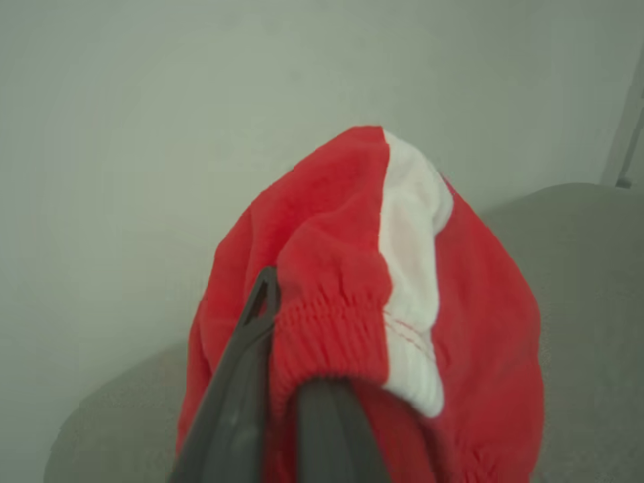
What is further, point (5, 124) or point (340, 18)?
point (340, 18)

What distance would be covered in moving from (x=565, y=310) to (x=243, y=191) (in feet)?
1.078

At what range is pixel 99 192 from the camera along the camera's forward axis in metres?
0.294

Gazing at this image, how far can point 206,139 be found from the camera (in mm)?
328

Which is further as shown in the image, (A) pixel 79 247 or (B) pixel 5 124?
(A) pixel 79 247

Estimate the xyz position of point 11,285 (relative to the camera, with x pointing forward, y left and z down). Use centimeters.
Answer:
(28.1, 29.6, 4.1)

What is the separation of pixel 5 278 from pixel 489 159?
2.168ft

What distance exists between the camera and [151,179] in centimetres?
31.5

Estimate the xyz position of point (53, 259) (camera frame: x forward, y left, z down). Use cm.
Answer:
(29.3, 25.9, 1.7)

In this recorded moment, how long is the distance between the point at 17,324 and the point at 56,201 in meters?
0.138

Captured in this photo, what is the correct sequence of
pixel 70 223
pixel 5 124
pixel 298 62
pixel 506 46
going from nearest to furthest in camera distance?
pixel 5 124, pixel 70 223, pixel 298 62, pixel 506 46

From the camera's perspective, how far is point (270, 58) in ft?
1.083

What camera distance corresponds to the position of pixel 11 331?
0.294m

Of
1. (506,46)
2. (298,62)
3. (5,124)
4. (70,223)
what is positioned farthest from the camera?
(506,46)

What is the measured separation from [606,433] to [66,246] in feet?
1.451

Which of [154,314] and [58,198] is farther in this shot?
[154,314]

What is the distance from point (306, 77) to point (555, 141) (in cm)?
55.7

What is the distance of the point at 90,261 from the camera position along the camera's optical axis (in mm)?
311

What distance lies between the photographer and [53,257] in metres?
0.292

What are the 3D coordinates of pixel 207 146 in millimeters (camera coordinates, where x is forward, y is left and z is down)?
(331, 115, -96)

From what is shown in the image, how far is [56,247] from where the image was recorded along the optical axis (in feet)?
0.955

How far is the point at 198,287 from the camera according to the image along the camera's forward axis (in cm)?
38.6

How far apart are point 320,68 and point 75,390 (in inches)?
18.25
